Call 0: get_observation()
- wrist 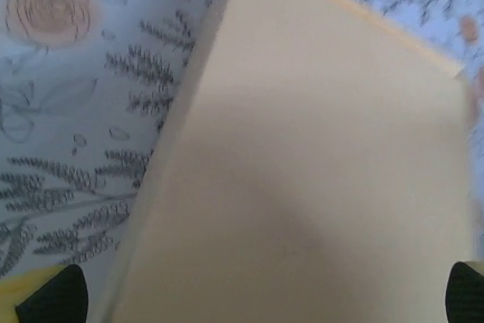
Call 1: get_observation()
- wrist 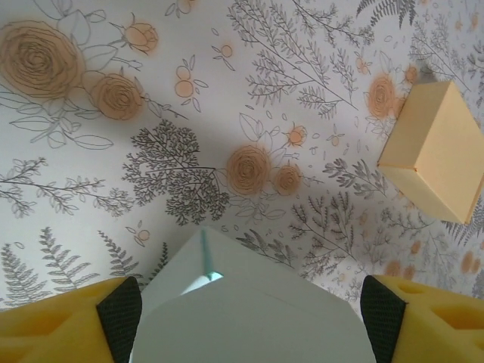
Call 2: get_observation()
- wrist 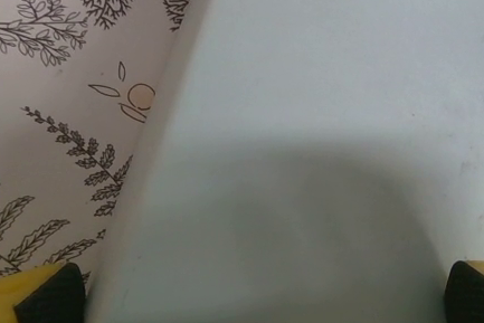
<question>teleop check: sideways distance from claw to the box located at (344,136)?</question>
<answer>right by 1.7 cm</answer>
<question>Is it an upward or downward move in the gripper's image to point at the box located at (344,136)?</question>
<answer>up</answer>
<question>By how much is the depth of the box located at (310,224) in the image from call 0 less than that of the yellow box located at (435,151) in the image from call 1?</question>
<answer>16.5 cm</answer>
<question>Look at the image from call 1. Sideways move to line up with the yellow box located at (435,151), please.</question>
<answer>right by 19.1 cm</answer>
